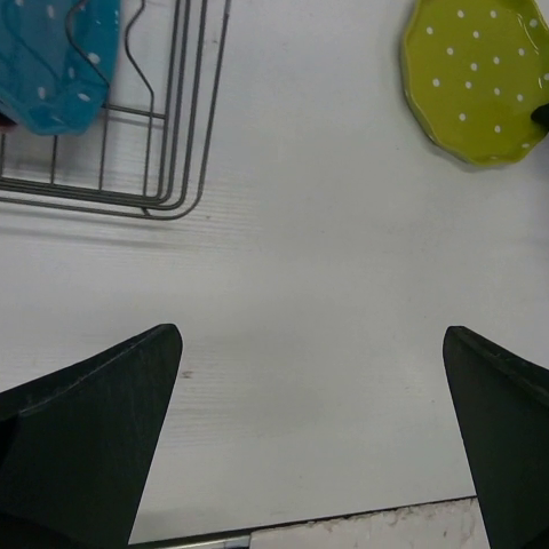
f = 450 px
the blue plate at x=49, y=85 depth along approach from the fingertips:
177 mm
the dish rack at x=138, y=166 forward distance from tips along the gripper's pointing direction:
207 mm
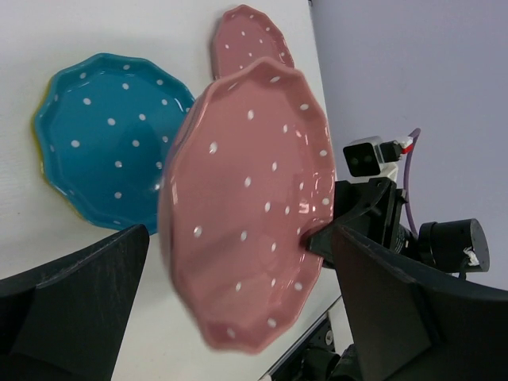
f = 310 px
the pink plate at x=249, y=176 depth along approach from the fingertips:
55 mm
